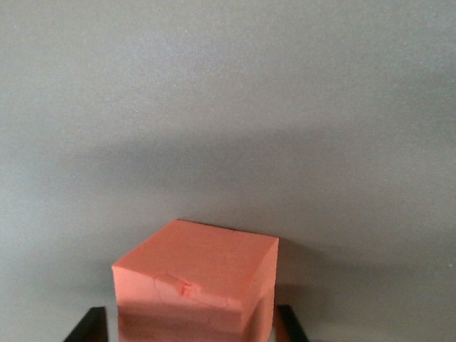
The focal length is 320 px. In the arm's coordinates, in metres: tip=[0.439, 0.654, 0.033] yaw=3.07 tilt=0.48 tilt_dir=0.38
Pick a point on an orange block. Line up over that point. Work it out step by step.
Orange block: at (195, 286)
Spot straight below the gripper: (191, 315)
Offset right in the image ≈ 0.017 m
Offset up in the image ≈ 0.038 m
Image right, in the arm's axes = (cos(yaw), sin(yaw)) = (cos(3.07), sin(3.07)) = (-0.997, 0.072)
Image up, in the arm's axes = (-sin(yaw), cos(yaw)) = (-0.072, -0.997)
Move = offset right × image right + offset up × image up = 0.017 × (-0.997, 0.072) + 0.038 × (-0.072, -0.997) = (-0.020, -0.037) m
Target = tip + move = (0.439, 0.654) + (-0.020, -0.037) = (0.419, 0.617) m
Distance to move = √((-0.020)² + (-0.037)²) = 0.042 m
Lined up already (within 0.02 m)? 0.042 ≥ 0.02, so no
